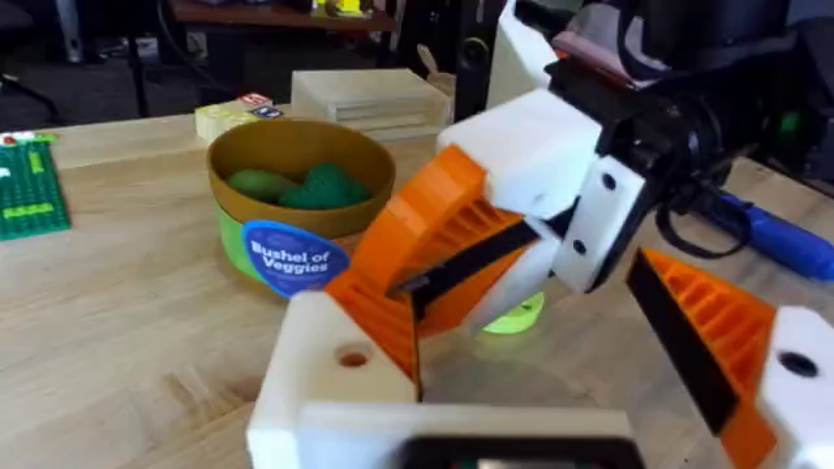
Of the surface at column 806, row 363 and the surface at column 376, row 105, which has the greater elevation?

The surface at column 806, row 363.

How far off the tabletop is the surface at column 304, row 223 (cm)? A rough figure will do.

9 centimeters.

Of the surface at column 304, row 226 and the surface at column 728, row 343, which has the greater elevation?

The surface at column 728, row 343.

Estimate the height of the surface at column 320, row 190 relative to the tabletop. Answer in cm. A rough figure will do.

10 centimeters.

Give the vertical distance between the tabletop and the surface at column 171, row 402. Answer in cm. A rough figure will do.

0 centimeters.

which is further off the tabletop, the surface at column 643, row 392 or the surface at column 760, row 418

The surface at column 760, row 418.

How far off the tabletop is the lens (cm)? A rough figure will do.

28 centimeters.

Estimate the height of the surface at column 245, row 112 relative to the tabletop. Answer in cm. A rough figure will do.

3 centimeters.

